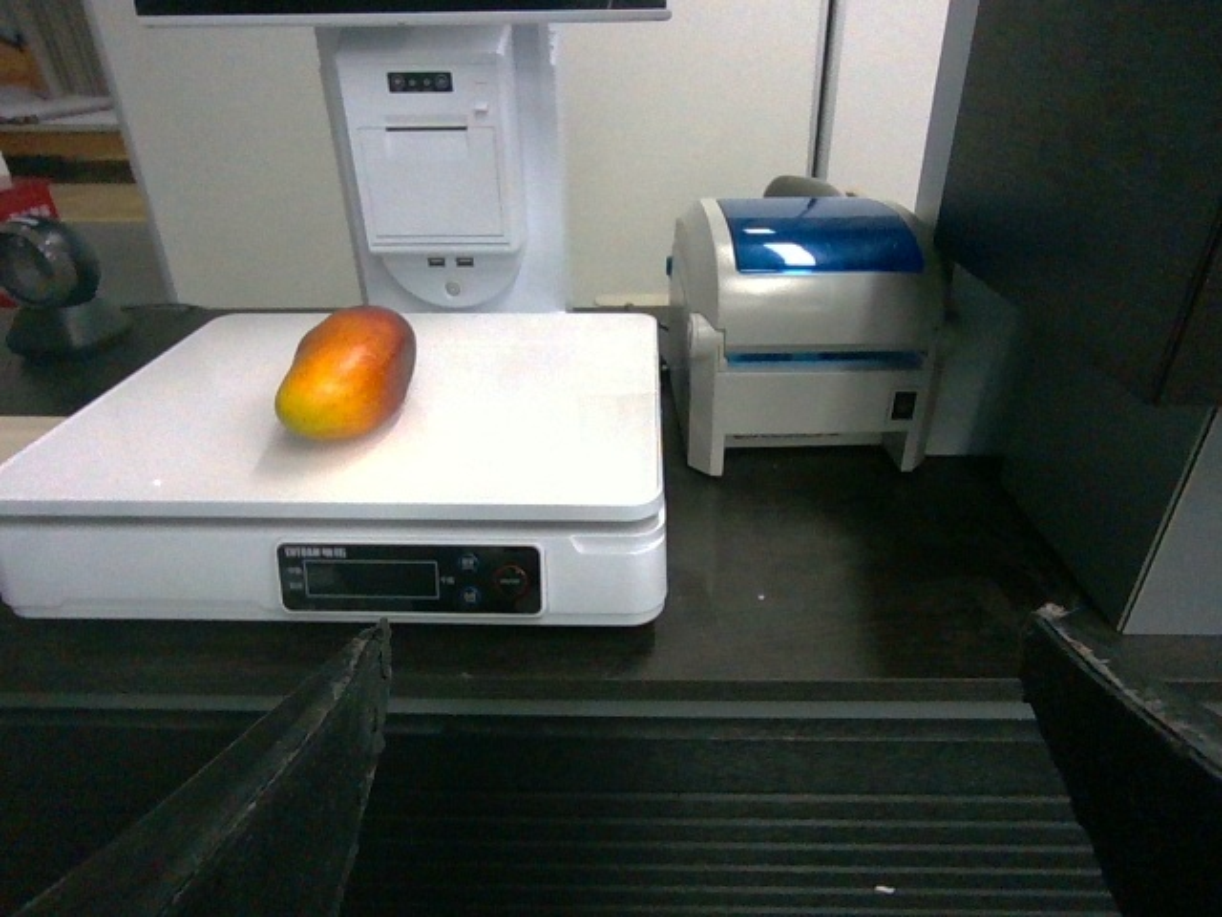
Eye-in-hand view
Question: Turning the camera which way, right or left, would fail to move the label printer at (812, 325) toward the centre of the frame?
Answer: left

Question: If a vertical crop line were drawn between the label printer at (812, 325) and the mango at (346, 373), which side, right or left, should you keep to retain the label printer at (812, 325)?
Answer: right

